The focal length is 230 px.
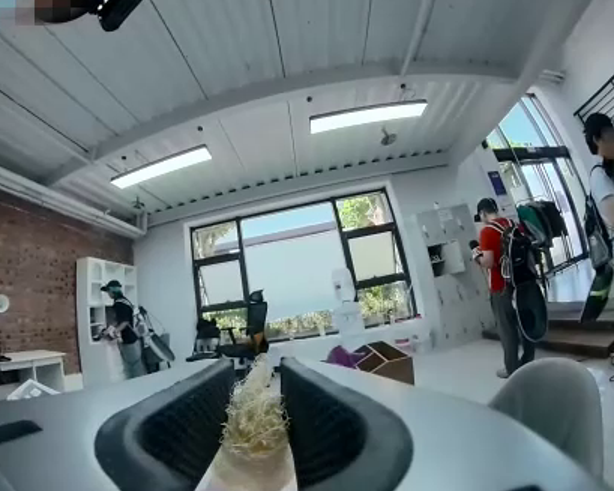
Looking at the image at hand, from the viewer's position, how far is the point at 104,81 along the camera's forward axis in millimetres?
1138

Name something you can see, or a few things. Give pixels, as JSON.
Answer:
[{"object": "scrubber", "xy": [255, 416]}]

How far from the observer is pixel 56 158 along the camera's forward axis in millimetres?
1524

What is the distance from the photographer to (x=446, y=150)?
12.235 ft

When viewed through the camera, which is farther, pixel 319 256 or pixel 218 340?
pixel 319 256

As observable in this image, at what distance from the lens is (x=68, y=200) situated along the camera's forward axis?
73.40 inches

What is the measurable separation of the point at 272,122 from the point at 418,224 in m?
2.307

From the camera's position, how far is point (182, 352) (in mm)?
3193

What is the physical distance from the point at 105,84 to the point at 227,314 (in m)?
3.514

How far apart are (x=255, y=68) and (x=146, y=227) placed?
11.066 ft

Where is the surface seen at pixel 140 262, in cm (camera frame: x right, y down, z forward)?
(-305.0, 31.1, 346.5)

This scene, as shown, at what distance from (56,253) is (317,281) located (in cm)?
387.7

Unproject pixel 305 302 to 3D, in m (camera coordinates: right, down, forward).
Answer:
(-0.010, 0.920, 3.631)

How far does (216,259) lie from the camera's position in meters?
3.731

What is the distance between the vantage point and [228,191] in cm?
356.4

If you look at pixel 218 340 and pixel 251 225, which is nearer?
pixel 218 340

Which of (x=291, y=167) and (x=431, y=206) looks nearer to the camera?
(x=291, y=167)

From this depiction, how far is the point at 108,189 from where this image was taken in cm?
245.7
